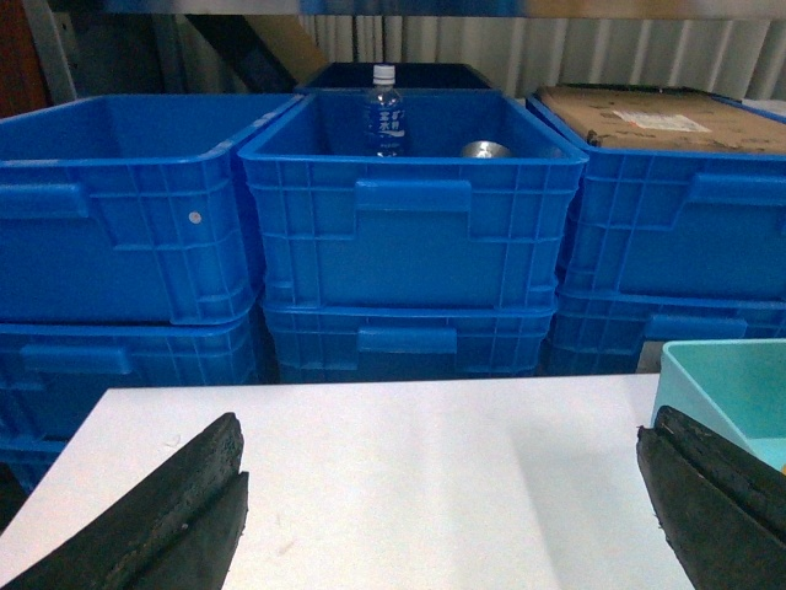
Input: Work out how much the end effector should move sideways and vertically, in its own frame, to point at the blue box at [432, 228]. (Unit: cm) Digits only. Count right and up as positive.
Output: [2.1, -10.5]
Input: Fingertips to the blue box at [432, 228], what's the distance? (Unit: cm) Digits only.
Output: 38.3
